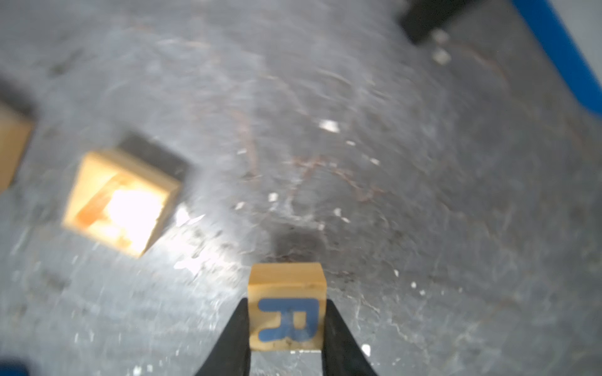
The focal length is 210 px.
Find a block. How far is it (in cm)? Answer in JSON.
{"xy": [287, 287], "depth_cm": 8.0}
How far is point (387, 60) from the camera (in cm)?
8.3
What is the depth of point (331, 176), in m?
0.094
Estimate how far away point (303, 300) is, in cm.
8.1
